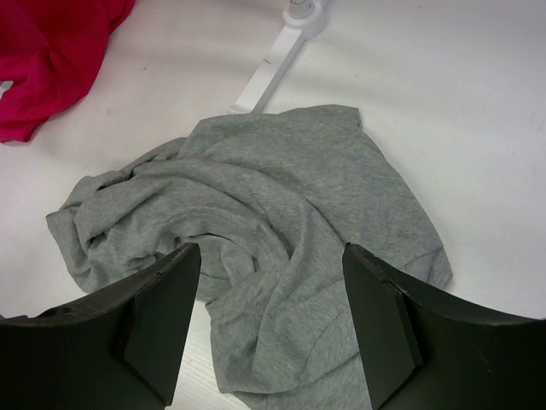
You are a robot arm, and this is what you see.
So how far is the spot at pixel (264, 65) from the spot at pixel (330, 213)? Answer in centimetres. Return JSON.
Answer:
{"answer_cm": 23.8}
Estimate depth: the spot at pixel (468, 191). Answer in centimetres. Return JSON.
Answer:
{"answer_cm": 35.6}
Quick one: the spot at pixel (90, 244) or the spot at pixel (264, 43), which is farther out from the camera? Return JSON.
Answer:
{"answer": "spot at pixel (264, 43)"}
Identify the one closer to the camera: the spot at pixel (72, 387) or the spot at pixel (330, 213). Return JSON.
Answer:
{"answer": "spot at pixel (72, 387)"}
